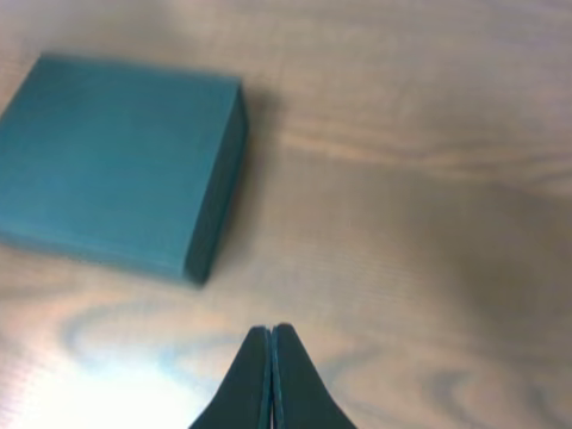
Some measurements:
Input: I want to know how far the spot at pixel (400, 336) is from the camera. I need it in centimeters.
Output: 34.0 centimeters.
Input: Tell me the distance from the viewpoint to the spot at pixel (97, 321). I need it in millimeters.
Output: 347 millimeters.
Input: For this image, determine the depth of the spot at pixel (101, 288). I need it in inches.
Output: 14.1 inches.
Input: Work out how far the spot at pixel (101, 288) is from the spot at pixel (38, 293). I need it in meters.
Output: 0.062 meters.
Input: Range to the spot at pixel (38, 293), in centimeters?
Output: 35.6 centimeters.
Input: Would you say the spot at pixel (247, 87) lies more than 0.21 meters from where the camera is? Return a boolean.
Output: True
